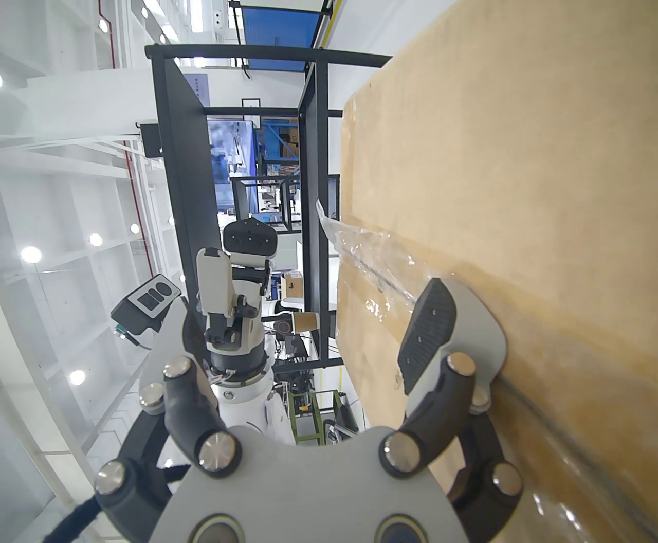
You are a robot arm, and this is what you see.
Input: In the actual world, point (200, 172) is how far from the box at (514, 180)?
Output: ~73cm
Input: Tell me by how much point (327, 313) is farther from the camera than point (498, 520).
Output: ~66cm
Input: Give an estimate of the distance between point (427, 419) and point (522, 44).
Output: ~11cm
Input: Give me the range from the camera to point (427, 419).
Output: ~6cm
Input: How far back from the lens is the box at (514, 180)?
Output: ~8cm
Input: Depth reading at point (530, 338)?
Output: ~7cm
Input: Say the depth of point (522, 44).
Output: ~7cm
